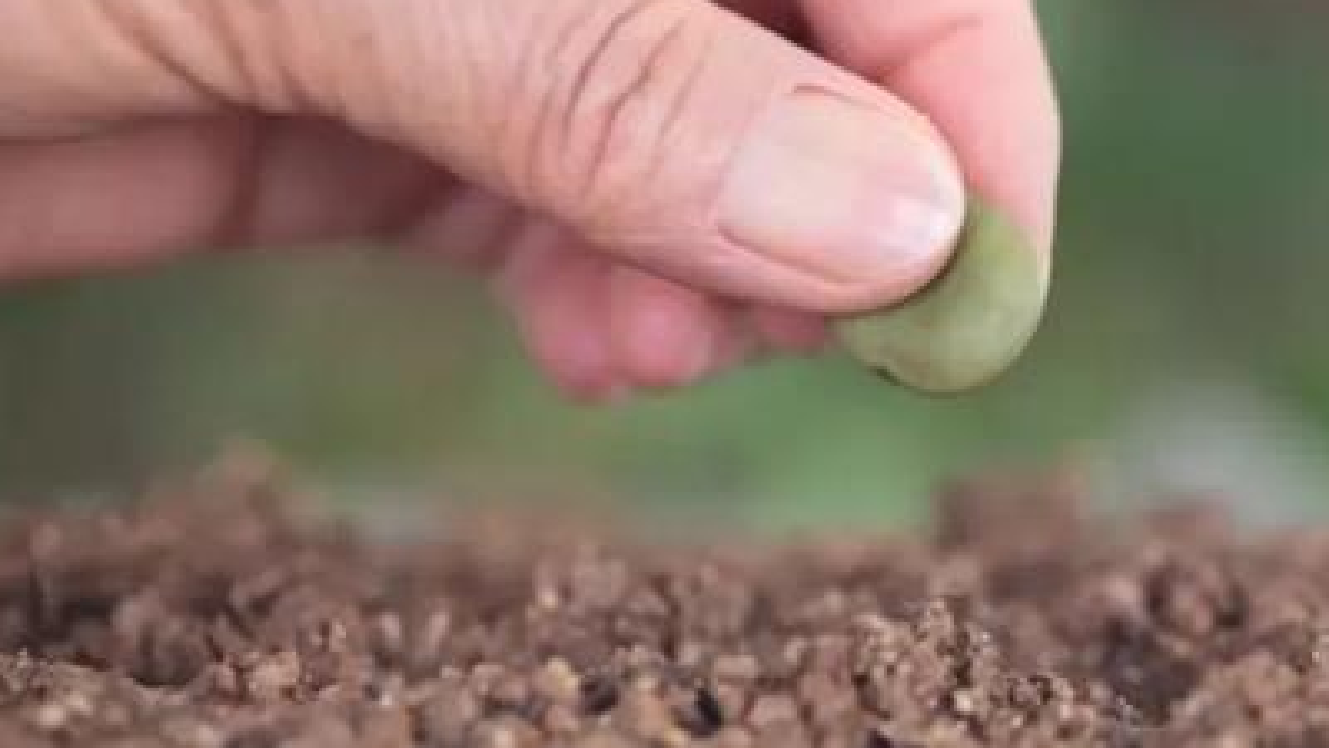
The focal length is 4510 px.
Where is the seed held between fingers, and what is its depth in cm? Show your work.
Location: (958, 314)
Endpoints: (882, 374), (1034, 254)
Span in the image = sqrt((1034 - 882)^2 + (374 - 254)^2) = 194 px
Physical span ≈ 1.4 cm
Distance from the camera = focal length * physical span / span in the image = 4510 * 1.4 / 194 = 32.5 cm
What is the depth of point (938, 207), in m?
0.317
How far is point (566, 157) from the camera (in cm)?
30.9
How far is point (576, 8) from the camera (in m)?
0.305
